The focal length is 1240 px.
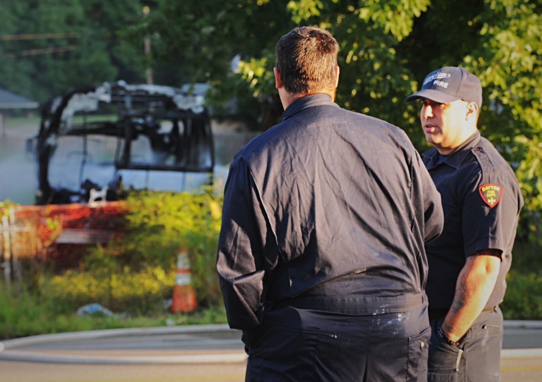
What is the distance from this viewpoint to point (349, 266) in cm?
397

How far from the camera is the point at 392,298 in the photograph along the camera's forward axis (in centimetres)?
406

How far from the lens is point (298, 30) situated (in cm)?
418

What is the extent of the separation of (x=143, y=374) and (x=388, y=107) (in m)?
7.33

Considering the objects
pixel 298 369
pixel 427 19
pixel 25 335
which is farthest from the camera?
pixel 427 19

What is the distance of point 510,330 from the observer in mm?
13906

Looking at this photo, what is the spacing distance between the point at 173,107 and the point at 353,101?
32.8ft

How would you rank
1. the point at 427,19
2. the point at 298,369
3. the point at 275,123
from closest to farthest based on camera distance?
the point at 298,369 < the point at 427,19 < the point at 275,123

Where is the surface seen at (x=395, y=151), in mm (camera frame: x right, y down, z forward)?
(426, -135, 4234)

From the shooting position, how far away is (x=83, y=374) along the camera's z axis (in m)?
11.2

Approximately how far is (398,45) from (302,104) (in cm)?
1525

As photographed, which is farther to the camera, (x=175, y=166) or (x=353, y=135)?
(x=175, y=166)

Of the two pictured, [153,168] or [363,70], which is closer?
[363,70]

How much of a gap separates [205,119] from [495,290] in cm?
2212

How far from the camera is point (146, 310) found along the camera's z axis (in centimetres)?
1633

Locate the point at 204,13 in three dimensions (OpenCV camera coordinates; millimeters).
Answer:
(-1225, -3269, 22859)

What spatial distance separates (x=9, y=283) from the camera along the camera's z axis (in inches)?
647

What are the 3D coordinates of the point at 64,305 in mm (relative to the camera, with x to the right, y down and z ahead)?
(-2691, 1495, 16156)

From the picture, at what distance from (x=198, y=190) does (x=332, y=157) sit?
16.2 m

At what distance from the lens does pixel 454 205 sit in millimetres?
5352

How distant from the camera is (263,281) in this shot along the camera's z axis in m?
4.06

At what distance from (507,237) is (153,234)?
44.6 ft
